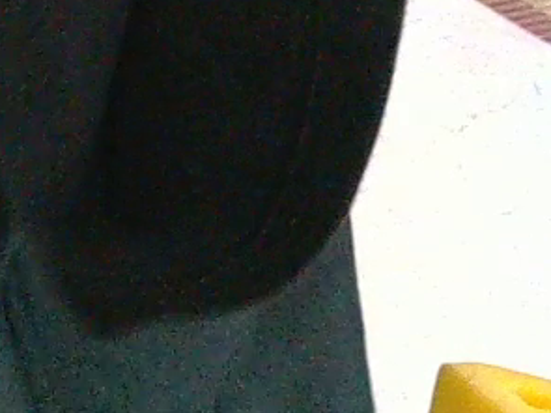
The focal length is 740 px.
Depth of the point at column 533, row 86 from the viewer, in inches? 23.8
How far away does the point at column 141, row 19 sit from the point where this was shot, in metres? 0.091
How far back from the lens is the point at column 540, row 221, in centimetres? 49.6
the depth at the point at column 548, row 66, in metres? 0.637
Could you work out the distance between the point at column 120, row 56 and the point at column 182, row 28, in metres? 0.010
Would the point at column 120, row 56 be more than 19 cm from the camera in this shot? no
